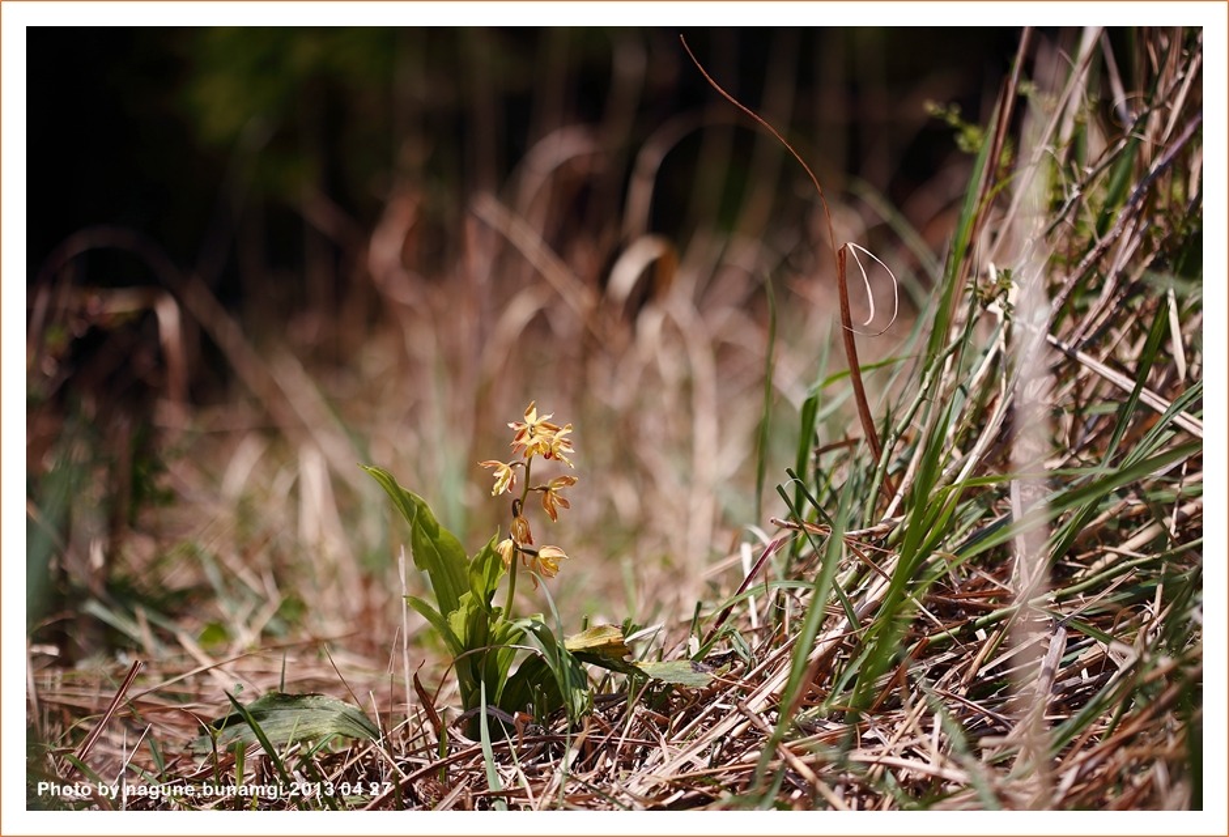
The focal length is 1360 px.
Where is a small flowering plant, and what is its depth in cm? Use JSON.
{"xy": [484, 574], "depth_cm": 115.9}
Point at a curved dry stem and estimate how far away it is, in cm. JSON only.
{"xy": [840, 275], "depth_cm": 113.9}
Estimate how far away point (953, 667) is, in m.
1.183
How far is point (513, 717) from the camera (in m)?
1.193
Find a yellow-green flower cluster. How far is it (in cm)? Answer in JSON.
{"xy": [551, 491], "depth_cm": 111.6}
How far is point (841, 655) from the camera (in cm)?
118.4
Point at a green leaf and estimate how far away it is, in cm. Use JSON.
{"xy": [293, 721], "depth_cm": 116.2}
